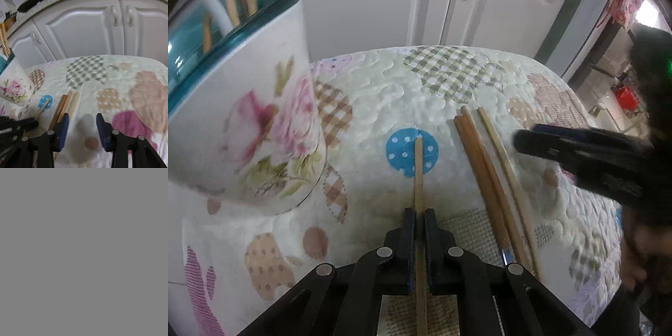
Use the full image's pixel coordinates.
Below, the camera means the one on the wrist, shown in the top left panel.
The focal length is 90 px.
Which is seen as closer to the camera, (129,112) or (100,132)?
(100,132)

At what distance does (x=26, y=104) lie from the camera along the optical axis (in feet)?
0.671

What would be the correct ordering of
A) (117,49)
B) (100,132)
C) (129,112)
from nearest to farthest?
1. (100,132)
2. (129,112)
3. (117,49)

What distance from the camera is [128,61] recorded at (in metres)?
0.194

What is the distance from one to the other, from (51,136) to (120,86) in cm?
14.4

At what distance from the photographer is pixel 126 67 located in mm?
182

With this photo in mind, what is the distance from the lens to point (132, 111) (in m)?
0.124

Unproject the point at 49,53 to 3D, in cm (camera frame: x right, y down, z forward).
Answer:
(-23.1, -21.2, 54.6)

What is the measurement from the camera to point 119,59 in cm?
20.3

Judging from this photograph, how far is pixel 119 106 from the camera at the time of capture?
138 millimetres

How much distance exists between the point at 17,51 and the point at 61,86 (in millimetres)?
656

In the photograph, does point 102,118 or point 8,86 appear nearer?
point 102,118

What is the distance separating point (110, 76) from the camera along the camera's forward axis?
0.181 meters

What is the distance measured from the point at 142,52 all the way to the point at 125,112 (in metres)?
0.453

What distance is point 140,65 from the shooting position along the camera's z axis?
0.177 m

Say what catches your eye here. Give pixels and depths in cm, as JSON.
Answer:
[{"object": "quilted patchwork cloth", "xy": [122, 81], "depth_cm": 16.5}, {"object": "loose chopsticks", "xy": [64, 105], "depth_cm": 16.4}]

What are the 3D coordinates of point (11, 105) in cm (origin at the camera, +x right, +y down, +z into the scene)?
(-25.6, 6.7, 22.7)

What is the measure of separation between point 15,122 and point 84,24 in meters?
0.463
